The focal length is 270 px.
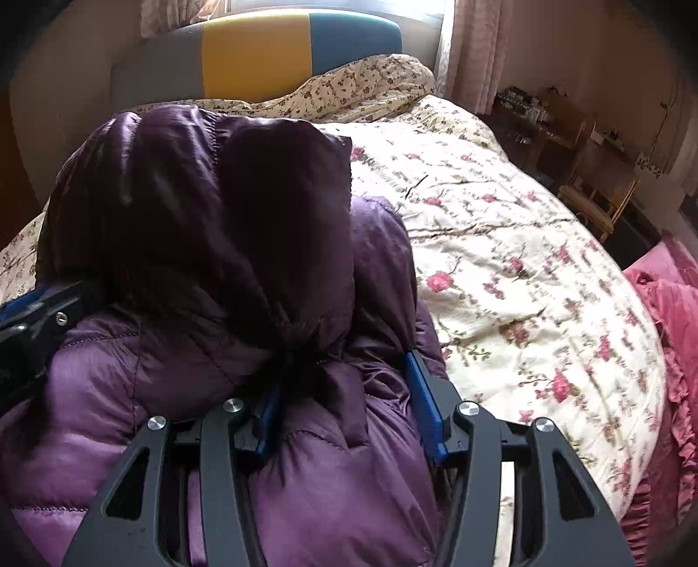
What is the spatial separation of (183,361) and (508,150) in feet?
5.53

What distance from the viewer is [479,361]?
0.15 meters

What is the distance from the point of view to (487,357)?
0.15 m

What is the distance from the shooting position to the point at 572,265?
0.23 meters

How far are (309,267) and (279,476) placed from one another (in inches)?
2.58

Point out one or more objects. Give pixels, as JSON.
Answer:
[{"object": "pink blanket", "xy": [668, 305]}]

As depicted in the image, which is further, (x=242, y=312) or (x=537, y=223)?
(x=537, y=223)

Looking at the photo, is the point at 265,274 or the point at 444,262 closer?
the point at 265,274

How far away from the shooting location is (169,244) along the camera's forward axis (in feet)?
0.22

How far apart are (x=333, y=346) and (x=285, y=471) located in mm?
52

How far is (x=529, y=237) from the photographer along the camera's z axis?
244mm

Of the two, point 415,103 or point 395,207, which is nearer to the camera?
point 395,207

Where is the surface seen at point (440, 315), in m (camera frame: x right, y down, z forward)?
(0.060, 0.015, 0.169)

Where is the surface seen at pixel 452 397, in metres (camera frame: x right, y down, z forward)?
(0.036, 0.036, 0.083)

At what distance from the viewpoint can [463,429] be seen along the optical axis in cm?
6.9

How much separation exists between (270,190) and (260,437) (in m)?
0.07

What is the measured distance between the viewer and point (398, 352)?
111 millimetres

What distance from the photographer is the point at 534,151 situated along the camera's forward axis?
1026 millimetres
